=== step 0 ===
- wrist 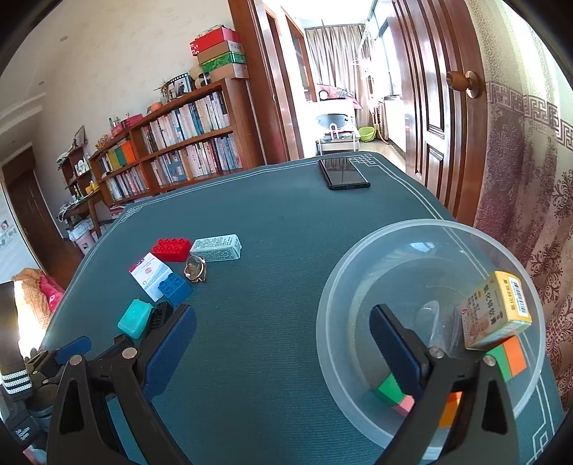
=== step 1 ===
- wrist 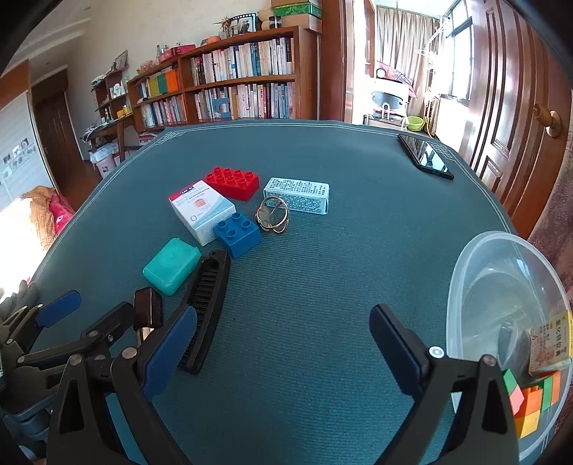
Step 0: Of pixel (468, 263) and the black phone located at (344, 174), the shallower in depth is pixel (468, 263).
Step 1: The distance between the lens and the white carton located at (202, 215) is 19.6 cm.
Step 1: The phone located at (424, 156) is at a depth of 31.5 cm.
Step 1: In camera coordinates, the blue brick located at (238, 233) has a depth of 18.7 cm.
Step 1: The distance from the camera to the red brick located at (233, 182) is 24.1 cm.
